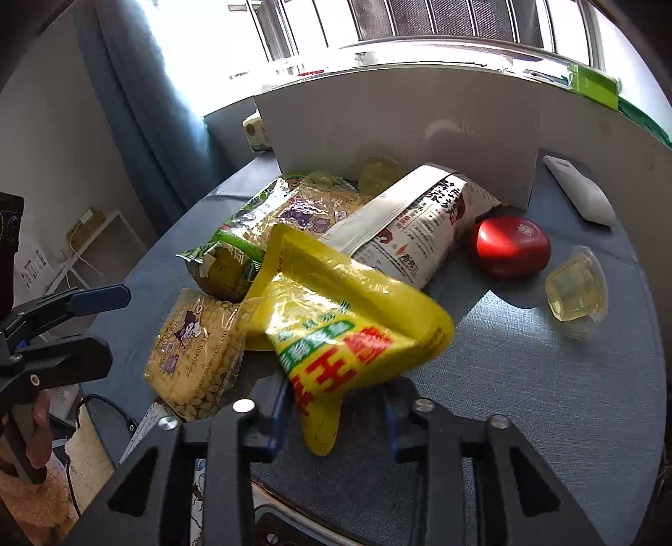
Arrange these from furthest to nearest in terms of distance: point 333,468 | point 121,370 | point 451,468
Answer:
point 121,370, point 333,468, point 451,468

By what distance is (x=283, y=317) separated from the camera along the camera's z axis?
0.112 metres

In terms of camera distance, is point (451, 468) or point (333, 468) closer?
point (451, 468)

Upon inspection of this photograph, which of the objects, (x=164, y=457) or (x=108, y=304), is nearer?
(x=164, y=457)

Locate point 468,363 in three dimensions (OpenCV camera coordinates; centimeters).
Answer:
(7.0, 3.7, 11.5)

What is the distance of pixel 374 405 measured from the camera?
114mm

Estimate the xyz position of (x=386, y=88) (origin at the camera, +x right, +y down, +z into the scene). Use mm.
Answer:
(45, -163, 159)

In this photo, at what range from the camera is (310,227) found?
0.597ft

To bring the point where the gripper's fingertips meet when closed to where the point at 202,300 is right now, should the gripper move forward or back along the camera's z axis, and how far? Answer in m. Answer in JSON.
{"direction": "forward", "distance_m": 0.026}

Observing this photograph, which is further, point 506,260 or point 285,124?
point 285,124

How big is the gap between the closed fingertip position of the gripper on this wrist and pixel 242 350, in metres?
0.049

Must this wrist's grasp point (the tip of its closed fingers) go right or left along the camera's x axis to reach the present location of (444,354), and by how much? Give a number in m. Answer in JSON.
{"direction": "right", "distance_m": 0.057}

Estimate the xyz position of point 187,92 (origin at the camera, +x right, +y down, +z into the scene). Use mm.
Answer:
(-357, -492, 424)

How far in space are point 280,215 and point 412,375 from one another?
146 millimetres

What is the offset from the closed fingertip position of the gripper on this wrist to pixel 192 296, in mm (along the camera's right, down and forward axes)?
(-96, -32, 31)

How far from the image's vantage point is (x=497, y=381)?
0.104 meters

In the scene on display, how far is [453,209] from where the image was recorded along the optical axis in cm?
13.8

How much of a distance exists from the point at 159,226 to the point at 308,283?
2.894ft

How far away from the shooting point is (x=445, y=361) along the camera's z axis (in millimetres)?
119

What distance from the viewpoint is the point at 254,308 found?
0.133m

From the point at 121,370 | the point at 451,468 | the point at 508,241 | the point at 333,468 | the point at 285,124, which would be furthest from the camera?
the point at 285,124

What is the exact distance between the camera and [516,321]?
0.120 metres

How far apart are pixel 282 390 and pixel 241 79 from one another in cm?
93.0

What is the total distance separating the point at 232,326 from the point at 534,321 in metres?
0.172

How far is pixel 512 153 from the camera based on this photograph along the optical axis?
0.478 feet

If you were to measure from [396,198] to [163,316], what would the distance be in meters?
0.206

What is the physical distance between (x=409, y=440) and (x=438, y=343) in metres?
0.033
